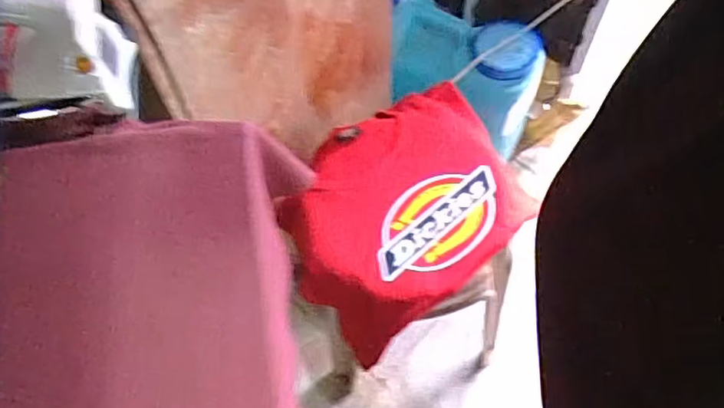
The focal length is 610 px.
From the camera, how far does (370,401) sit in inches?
47.63

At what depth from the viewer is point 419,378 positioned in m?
1.192

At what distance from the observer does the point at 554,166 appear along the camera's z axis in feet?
4.861

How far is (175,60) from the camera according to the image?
27.30 inches

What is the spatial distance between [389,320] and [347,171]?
240mm

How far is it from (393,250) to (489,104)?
392 mm

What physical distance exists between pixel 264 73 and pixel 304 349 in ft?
2.116

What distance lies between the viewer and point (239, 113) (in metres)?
0.827

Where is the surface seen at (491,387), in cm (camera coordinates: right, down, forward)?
(25.7, 36.2, 121.2)

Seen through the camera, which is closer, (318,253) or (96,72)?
(96,72)

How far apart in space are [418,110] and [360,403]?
581mm

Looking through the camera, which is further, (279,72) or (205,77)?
(279,72)

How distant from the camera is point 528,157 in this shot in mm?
1435

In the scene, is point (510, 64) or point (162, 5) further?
point (510, 64)

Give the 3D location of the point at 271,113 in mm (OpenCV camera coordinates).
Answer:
(-134, -134, 914)

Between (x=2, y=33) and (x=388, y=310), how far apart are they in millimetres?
573

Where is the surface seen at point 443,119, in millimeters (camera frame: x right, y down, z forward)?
(141, -147, 1062)

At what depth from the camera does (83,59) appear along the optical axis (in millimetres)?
480

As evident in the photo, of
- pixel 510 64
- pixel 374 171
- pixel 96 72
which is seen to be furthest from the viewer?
pixel 510 64

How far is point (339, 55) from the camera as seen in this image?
96.7 centimetres

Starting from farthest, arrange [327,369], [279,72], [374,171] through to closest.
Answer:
[327,369]
[374,171]
[279,72]

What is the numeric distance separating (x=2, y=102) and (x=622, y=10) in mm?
1127

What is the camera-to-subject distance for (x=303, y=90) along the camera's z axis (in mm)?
944
